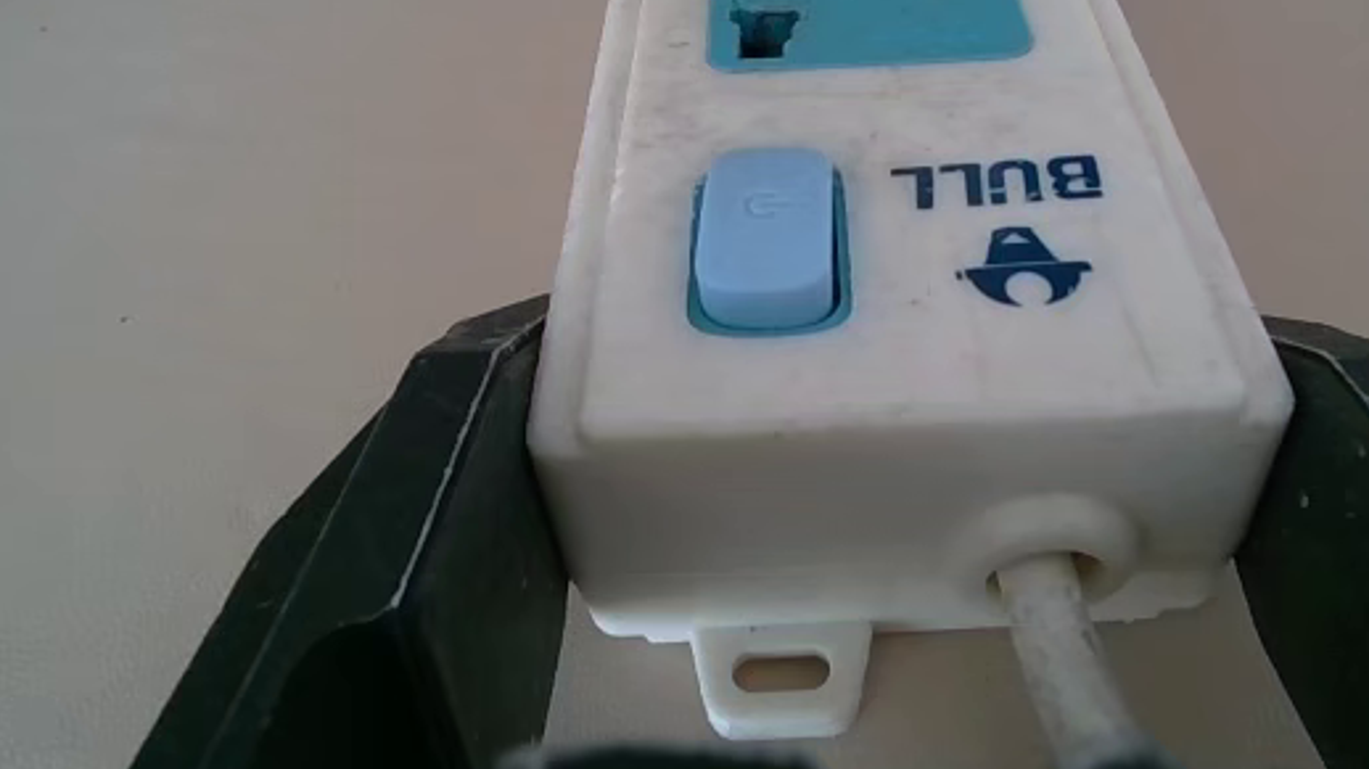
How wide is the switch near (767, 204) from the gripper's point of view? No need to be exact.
~1 centimeter.
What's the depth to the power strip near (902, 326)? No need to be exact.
~8 centimeters.
